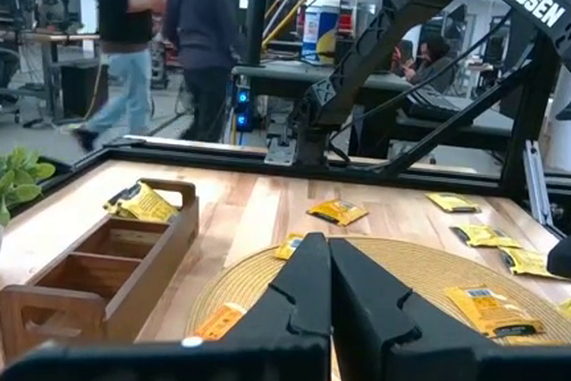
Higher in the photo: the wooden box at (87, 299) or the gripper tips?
the gripper tips
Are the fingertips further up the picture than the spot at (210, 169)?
no
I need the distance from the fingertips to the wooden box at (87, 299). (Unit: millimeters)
253 mm
